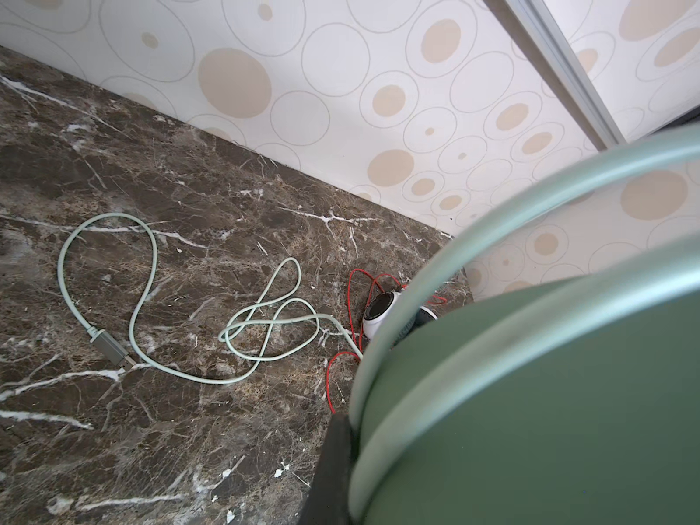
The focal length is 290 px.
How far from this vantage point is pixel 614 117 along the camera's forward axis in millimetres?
577

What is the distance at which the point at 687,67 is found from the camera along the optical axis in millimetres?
497

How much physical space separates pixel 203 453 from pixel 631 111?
0.896 meters

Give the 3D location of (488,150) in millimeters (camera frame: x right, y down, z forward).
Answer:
(303, -228, 633)

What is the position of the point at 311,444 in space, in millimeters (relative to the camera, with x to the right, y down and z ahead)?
(-52, 236, 408)

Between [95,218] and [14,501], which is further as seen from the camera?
[95,218]

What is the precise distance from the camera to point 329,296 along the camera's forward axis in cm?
52.9

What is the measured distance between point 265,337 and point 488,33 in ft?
1.733

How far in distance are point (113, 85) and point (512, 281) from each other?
0.952 metres

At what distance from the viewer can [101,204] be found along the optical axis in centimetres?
37.0

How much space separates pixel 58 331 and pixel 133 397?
0.095 metres

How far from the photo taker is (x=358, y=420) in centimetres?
8.5

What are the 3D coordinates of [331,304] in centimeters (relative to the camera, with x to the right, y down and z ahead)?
(-3.2, 7.1, 52.5)

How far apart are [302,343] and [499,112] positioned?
0.531m

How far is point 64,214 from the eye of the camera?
344 millimetres

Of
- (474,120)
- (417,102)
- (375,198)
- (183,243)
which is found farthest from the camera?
(375,198)

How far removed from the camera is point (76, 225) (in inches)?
13.66

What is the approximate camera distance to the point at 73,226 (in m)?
0.345

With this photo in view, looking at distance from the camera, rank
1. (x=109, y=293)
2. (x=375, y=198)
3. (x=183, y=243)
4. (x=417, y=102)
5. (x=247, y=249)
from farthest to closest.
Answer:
(x=375, y=198), (x=417, y=102), (x=247, y=249), (x=183, y=243), (x=109, y=293)

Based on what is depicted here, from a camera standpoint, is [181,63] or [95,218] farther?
[181,63]

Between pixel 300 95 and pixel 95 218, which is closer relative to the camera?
pixel 95 218

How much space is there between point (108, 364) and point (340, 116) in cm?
47.0

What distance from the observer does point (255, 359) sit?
407 mm
